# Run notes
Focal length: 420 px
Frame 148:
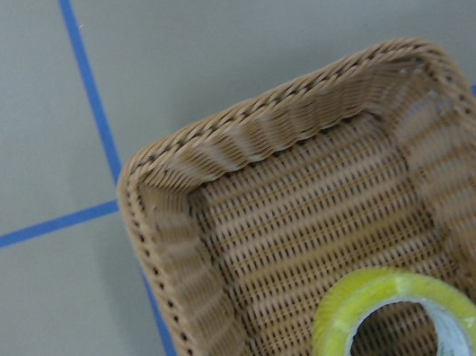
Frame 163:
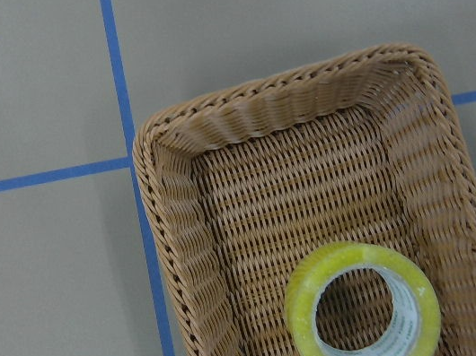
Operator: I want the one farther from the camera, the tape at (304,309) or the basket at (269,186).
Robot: basket
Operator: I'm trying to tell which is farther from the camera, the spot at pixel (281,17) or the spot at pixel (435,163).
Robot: spot at pixel (281,17)
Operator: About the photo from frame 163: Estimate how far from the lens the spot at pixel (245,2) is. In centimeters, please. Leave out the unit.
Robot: 39.1
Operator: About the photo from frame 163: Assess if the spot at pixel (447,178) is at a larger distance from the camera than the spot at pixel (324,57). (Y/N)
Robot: N
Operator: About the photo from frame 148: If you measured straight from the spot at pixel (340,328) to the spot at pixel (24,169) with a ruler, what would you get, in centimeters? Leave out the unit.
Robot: 27.7
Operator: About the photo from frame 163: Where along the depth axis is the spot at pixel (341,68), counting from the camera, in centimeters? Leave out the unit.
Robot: 32.5
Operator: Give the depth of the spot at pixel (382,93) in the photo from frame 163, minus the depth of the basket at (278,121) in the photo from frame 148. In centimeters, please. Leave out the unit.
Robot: 6.1
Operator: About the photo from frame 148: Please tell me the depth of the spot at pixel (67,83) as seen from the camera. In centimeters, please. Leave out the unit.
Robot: 35.3
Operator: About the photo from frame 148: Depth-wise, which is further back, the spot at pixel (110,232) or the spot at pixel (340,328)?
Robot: spot at pixel (110,232)
